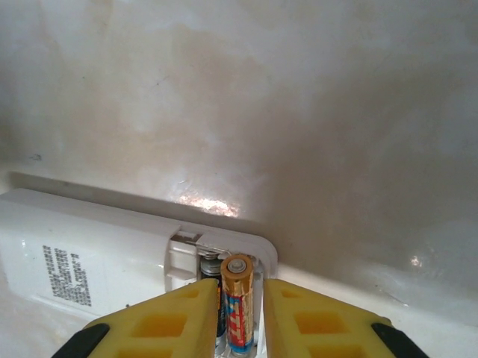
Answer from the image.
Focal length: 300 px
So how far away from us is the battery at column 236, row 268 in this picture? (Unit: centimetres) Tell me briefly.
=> Looks like 9.1cm.
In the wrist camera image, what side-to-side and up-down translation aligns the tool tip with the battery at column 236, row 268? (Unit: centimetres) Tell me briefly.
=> Go 0.1cm to the left and 0.9cm up.
